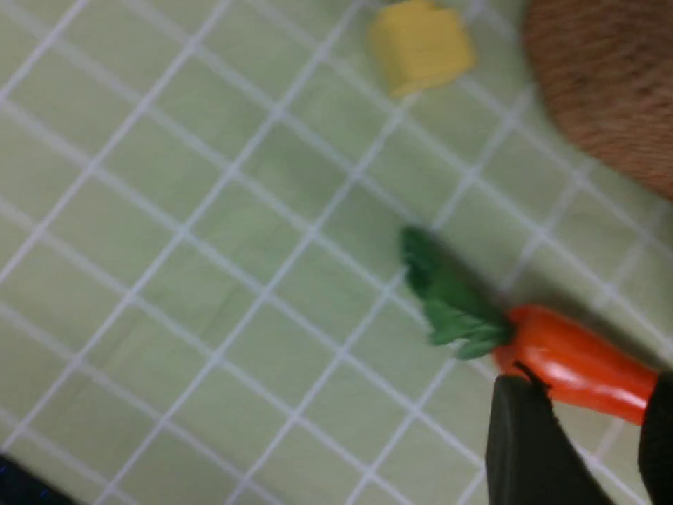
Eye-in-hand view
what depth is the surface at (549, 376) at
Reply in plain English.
The image puts the surface at (549, 376) at a depth of 11.7 in.
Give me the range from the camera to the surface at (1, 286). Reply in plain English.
From the viewpoint of this photo, the surface at (1, 286) is 11.2 in away.
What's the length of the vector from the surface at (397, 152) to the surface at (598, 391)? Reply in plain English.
The distance of the surface at (397, 152) from the surface at (598, 391) is about 6.0 in.
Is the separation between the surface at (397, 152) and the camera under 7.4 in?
no
